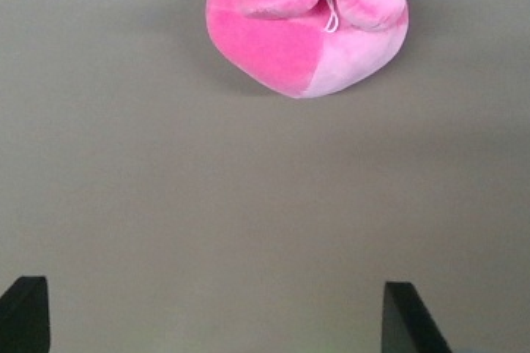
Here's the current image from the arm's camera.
Determine the axial distance between the fingertips and the pink toy at (308, 12). -> 0.290 meters
how much to nudge the hand left or right for the pink toy at (308, 12) -> right by 0.054 meters
Using the camera on my hand, how far up or down is the pink toy at (308, 12) from where I point? -> up by 0.108 meters
